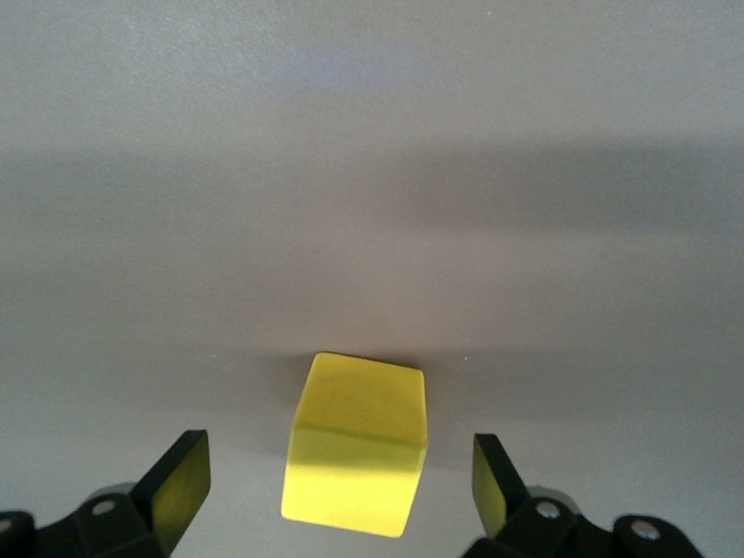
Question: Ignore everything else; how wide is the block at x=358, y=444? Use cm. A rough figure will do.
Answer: The block at x=358, y=444: about 5 cm.

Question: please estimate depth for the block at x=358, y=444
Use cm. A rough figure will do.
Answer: Maybe 16 cm.

